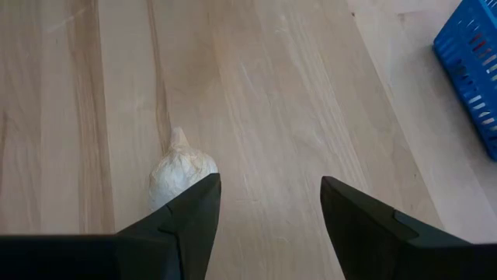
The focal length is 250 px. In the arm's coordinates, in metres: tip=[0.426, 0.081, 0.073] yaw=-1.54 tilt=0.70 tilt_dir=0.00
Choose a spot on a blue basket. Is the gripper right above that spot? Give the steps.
Blue basket: pixel (464, 45)
Going straight down, the gripper lands at: (261, 203)
Error right in the image ~ 0.170 m
Error up in the image ~ 0.126 m
Image right, in the arm's axes = (cos(yaw), sin(yaw)) = (cos(-1.54), sin(-1.54)) = (0.031, -1.000)
Image up, in the arm's axes = (-sin(yaw), cos(yaw)) = (1.000, 0.031)
Move = error right * image right + error up * image up = 0.170 * (0.031, -1.000) + 0.126 * (1.000, 0.031) = (0.131, -0.166) m
Goal = tip + move = (0.426, 0.081) + (0.131, -0.166) = (0.557, -0.085) m
Length of the move = sqrt(0.131**2 + (-0.166)**2) = 0.211 m
Lined up (within 0.02 m)? 0.211 >= 0.02, so no
